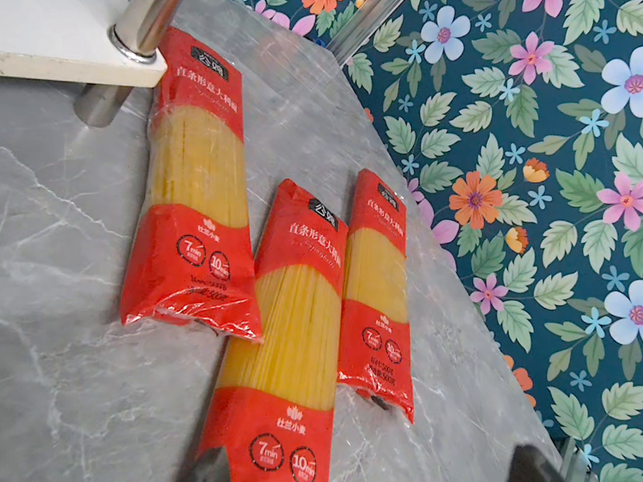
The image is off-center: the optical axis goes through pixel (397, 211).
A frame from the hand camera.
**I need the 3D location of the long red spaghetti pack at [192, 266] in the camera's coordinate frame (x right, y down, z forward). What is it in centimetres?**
(-11.4, 2.7, 27.6)

